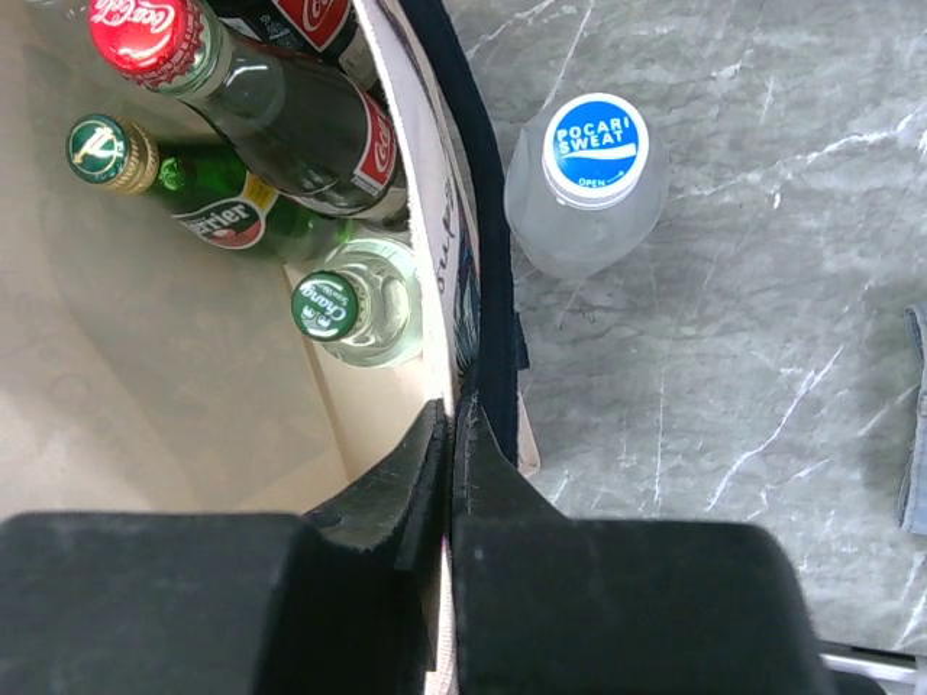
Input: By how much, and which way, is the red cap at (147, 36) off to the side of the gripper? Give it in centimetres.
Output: 7.4 centimetres to the left, more or less.
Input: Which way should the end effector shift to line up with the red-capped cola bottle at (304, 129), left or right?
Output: Left, as far as I can tell.
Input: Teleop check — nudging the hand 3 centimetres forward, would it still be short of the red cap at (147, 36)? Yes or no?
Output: yes
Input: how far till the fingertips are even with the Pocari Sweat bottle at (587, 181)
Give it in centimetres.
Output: 5.9 centimetres.
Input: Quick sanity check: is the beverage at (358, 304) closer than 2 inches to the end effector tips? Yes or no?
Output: no
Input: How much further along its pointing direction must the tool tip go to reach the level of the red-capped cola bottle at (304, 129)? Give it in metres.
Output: About 0.105 metres.
